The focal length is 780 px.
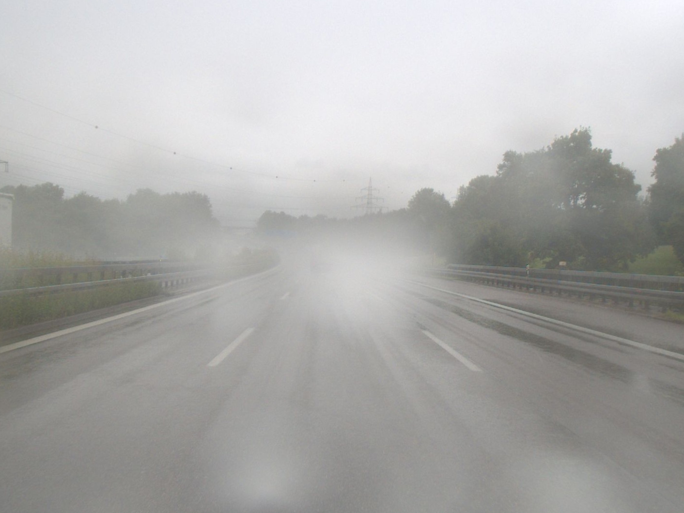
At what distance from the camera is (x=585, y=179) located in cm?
5113

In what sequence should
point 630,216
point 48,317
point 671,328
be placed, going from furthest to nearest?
point 630,216 > point 671,328 > point 48,317

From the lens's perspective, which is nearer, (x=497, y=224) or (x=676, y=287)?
(x=676, y=287)

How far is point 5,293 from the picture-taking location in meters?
15.8

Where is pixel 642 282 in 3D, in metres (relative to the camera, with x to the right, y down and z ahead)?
(10.51, 0.85, 27.33)

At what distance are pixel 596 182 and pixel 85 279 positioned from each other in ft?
122

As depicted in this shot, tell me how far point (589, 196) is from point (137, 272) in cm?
3325

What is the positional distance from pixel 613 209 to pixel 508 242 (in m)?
11.3

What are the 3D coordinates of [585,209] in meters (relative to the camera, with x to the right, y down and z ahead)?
(16.04, -2.93, 51.40)

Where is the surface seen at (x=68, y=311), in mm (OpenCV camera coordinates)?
(-6631, 1276, 18994)

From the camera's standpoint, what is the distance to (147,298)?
88.5ft

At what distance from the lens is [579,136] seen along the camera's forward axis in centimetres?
5328

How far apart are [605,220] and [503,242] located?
36.1ft

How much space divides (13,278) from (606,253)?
1709 inches

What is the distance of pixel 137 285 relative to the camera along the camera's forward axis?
85.7 feet

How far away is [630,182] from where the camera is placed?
50127 millimetres

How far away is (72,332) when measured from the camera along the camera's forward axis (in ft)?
52.3

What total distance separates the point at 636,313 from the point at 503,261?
37.7 meters

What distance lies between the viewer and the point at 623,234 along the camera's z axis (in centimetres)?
5077

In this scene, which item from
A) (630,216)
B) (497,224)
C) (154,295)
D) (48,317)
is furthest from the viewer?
(497,224)

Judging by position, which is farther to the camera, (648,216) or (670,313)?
(648,216)

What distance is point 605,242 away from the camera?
53817 millimetres

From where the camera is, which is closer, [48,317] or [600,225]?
[48,317]
